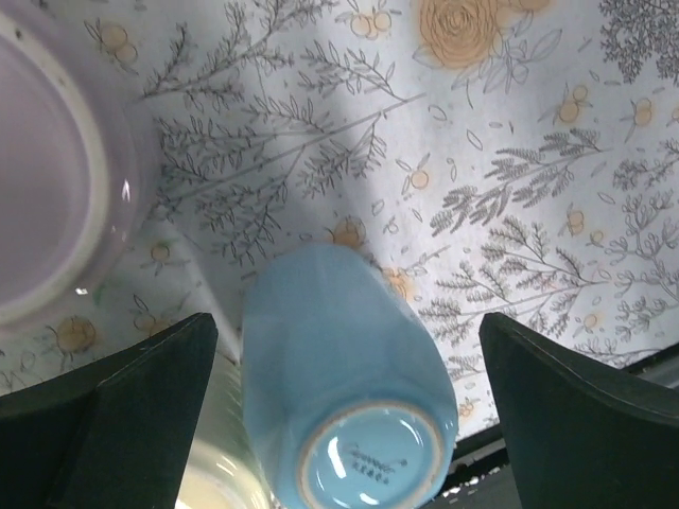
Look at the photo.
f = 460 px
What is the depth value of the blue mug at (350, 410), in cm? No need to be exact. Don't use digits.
thirteen centimetres

